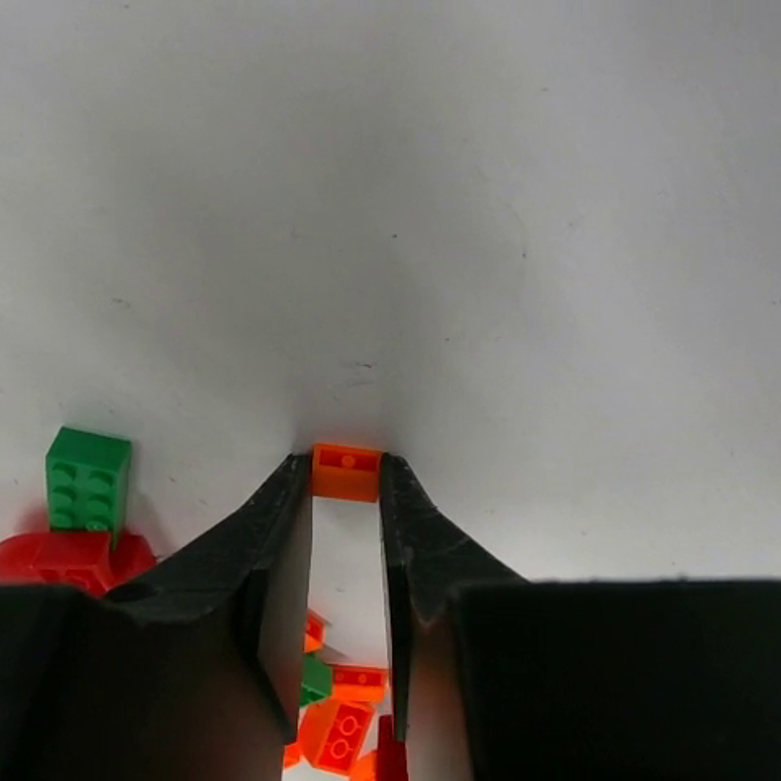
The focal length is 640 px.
Q: Seen from the camera, does reaching the green brick at (x=88, y=464) from its right put the hand between the small orange lego at (x=344, y=471) and the green brick at (x=88, y=464)?
A: yes
Q: After mirroring the image horizontally, which of the two has the smaller x coordinate, the green brick at (x=88, y=464) or the small orange lego at (x=344, y=471)?
A: the small orange lego
